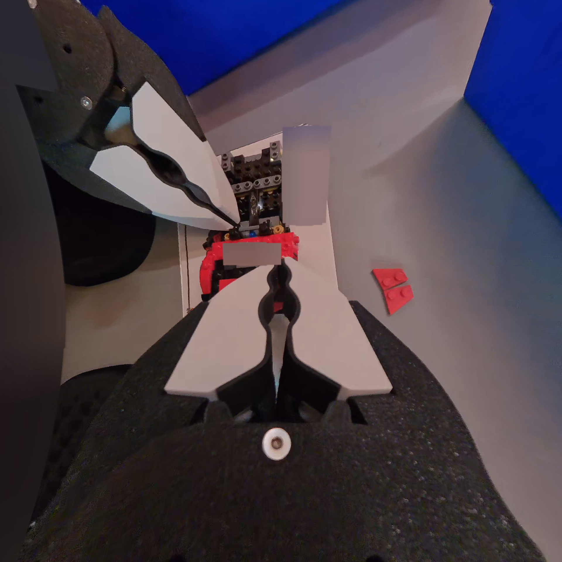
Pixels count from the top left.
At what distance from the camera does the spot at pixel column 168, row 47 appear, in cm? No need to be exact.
about 19 centimeters
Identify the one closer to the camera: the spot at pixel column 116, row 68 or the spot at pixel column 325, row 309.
the spot at pixel column 325, row 309
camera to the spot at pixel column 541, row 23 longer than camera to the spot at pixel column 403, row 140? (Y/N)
N
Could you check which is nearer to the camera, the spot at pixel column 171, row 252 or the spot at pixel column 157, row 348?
the spot at pixel column 157, row 348
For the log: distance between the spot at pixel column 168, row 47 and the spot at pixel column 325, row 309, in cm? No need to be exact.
about 24 centimeters
